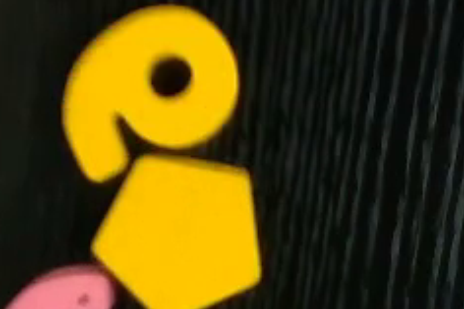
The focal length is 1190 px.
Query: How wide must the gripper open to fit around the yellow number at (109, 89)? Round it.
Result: Around 4 centimeters, I'd say.
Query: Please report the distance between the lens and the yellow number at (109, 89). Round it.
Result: That's 24 centimeters.
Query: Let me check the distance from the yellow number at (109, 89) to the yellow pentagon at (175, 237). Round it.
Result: I'd say 3 centimeters.
